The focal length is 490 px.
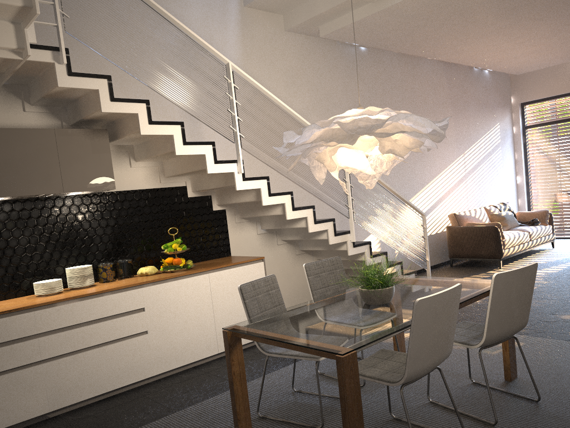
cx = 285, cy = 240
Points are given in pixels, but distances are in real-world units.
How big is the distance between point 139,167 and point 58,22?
1640 mm

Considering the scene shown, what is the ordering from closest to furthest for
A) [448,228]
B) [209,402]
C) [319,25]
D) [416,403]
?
[416,403]
[209,402]
[319,25]
[448,228]

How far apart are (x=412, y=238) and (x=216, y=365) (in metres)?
3.13

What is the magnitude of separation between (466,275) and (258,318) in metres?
5.25

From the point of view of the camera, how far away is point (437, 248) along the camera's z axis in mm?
8506

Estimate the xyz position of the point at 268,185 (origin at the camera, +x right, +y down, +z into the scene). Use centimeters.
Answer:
(-16, -55, 482)

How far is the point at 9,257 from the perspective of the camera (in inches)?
162

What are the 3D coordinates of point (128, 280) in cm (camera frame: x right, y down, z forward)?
(-141, 36, 446)

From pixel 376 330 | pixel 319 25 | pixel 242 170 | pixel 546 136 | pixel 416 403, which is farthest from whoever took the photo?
pixel 546 136

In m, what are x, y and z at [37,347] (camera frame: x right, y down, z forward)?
(-1.86, 0.80, 3.70)

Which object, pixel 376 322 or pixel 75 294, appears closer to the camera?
pixel 376 322

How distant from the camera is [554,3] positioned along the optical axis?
590 centimetres

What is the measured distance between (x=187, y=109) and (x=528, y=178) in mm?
8761

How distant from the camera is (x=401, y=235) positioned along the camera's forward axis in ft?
20.3

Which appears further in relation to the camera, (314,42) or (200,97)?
(314,42)

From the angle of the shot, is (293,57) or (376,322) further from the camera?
(293,57)

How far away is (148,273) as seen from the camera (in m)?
4.61

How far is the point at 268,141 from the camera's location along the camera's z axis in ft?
15.6

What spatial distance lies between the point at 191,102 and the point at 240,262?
1626mm

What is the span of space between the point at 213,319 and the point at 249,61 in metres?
3.08

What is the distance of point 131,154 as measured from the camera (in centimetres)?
482

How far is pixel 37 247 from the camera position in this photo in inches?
167

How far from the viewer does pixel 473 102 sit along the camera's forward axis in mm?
9386
